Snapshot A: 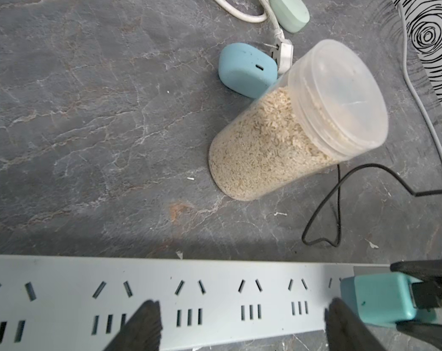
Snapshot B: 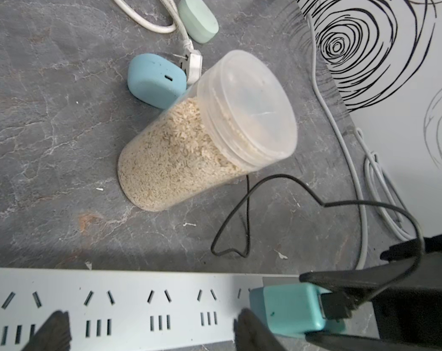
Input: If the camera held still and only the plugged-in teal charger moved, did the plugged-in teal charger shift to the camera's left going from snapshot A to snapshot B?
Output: yes
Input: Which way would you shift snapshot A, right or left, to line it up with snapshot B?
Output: left
